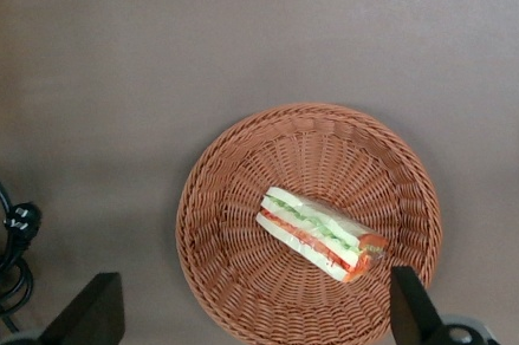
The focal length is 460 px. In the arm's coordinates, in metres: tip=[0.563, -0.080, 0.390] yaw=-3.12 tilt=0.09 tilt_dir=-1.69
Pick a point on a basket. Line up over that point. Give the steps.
Basket: at (216, 273)
Going straight down, the gripper lands at: (303, 139)
Gap right in the picture ≈ -0.103 m
Gap up in the picture ≈ -0.155 m
Picture right, in the arm's axes = (cos(yaw), sin(yaw)) = (cos(-3.12), sin(-3.12)) = (-1.000, -0.022)
Picture up, in the arm's axes = (-sin(yaw), cos(yaw)) = (0.022, -1.000)
Move = gap right * picture right + gap up * picture up = -0.103 * (-1.000, -0.022) + (-0.155) * (0.022, -1.000) = (0.100, 0.157) m
Goal = tip + move = (0.563, -0.080) + (0.100, 0.157) = (0.663, 0.077) m
Distance to move = sqrt(0.100^2 + 0.157^2) = 0.186 m
Lined up already (within 0.02 m)? 0.186 >= 0.02, so no
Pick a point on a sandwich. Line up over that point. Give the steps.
Sandwich: at (319, 235)
Going straight down, the gripper lands at: (303, 139)
Gap right in the picture ≈ 0.016 m
Gap up in the picture ≈ -0.087 m
Picture right, in the arm's axes = (cos(yaw), sin(yaw)) = (cos(-3.12), sin(-3.12)) = (-1.000, -0.022)
Picture up, in the arm's axes = (-sin(yaw), cos(yaw)) = (0.022, -1.000)
Move = gap right * picture right + gap up * picture up = 0.016 * (-1.000, -0.022) + (-0.087) * (0.022, -1.000) = (-0.018, 0.087) m
Goal = tip + move = (0.563, -0.080) + (-0.018, 0.087) = (0.545, 0.007) m
Distance to move = sqrt((-0.018)^2 + 0.087^2) = 0.089 m
Lined up already (within 0.02 m)? 0.089 >= 0.02, so no
